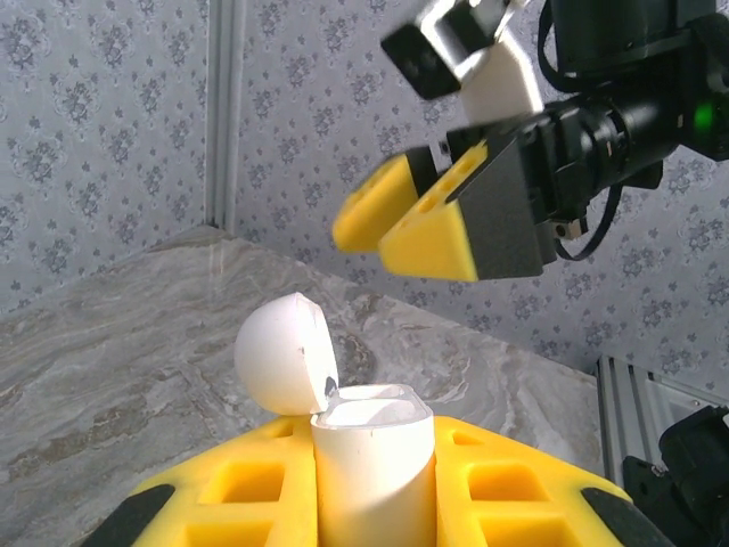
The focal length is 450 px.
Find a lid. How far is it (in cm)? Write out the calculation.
Location: (285, 350)
Endpoints: (270, 302), (298, 414)
Size in pixels = √((298 - 270)² + (414 - 302)²) = 115 px
Physical size ≈ 2.0 cm
Distance from the camera = focal length × physical size / size in pixels = 450 × 2.0 / 115 = 7.8 cm
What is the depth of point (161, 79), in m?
0.66
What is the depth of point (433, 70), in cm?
21.1
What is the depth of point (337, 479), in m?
0.07
